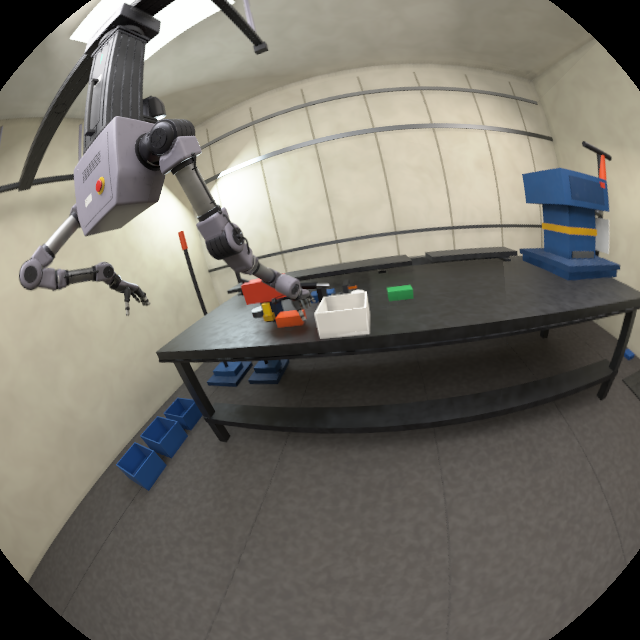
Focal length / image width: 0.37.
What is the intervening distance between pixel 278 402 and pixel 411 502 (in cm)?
132.4

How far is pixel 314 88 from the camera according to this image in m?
1.88

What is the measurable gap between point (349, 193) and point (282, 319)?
1982 millimetres

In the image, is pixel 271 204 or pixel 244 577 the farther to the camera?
pixel 271 204

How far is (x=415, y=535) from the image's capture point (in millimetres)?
720

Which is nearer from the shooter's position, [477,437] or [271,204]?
[477,437]

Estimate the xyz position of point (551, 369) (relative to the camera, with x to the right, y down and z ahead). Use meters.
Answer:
(1.986, 0.425, 1.310)

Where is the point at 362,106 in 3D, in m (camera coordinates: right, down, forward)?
(0.487, -2.448, 1.910)

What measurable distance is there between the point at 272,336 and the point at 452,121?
3028 millimetres

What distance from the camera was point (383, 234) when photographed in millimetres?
2520

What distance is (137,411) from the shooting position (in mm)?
1756

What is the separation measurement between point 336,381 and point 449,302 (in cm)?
128.6

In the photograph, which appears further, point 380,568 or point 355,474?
point 355,474

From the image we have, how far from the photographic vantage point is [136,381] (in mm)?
1826

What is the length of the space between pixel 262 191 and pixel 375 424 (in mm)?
2751

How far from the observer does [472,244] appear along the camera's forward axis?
233.1 cm

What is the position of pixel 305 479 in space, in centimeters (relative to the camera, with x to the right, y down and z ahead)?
(-8.6, 94.1, 118.1)

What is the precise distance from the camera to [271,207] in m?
2.63

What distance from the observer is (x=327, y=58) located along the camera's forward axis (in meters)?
1.44

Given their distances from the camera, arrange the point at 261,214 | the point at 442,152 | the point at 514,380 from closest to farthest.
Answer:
1. the point at 514,380
2. the point at 442,152
3. the point at 261,214

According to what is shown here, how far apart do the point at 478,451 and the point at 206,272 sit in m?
3.62

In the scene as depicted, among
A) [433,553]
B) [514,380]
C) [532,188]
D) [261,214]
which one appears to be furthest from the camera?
[261,214]

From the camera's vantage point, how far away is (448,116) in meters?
1.73
